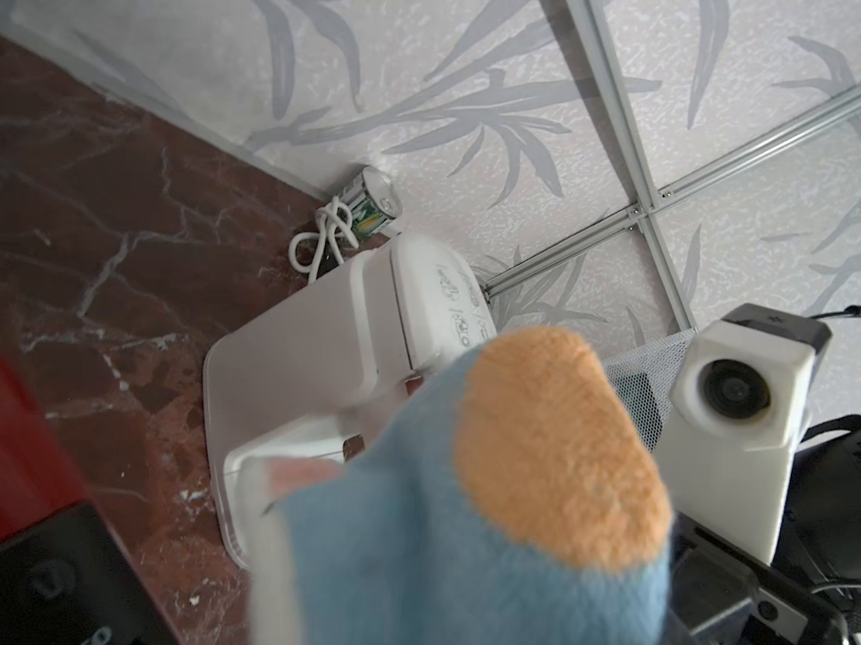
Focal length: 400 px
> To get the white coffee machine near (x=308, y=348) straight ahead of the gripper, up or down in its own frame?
down
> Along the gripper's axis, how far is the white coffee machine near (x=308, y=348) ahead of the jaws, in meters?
0.198
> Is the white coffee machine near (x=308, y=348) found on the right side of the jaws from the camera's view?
No.
